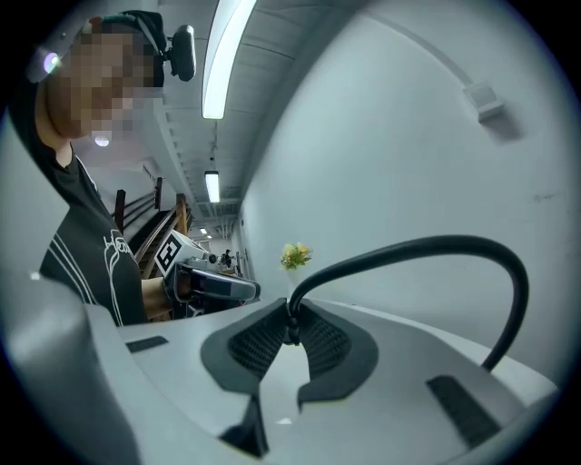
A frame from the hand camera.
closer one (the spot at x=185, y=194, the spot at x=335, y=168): the spot at x=335, y=168
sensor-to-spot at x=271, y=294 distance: 1830 millimeters
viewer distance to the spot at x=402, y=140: 329 millimeters
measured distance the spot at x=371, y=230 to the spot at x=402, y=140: 345 millimeters
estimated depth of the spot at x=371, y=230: 499 millimeters
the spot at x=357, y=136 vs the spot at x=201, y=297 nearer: the spot at x=201, y=297
